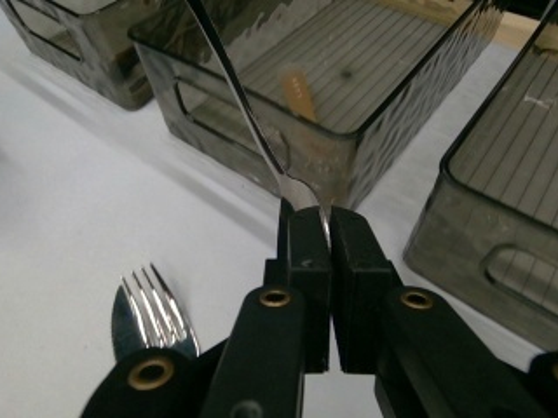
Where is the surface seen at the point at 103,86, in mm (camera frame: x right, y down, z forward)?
(-133, -93, 289)

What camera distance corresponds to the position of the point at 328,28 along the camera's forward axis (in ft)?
1.13

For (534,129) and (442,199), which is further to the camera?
(534,129)

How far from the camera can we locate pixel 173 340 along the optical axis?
0.19m

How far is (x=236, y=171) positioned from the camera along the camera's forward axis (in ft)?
0.82

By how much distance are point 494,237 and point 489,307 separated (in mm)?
51

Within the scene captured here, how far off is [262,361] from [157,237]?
18.8 centimetres

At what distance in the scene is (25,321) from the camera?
204 millimetres

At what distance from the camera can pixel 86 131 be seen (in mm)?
287

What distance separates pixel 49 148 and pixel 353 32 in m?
0.27

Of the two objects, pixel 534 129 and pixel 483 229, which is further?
pixel 534 129

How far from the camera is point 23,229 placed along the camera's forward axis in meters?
0.24

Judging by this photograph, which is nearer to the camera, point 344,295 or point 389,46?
point 344,295

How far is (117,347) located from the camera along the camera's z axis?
0.19 metres

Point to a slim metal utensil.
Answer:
(239, 96)

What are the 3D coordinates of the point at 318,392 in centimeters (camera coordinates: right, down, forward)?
(1.8, 8.5, 17.4)

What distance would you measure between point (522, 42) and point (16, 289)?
410 millimetres

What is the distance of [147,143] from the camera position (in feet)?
0.90
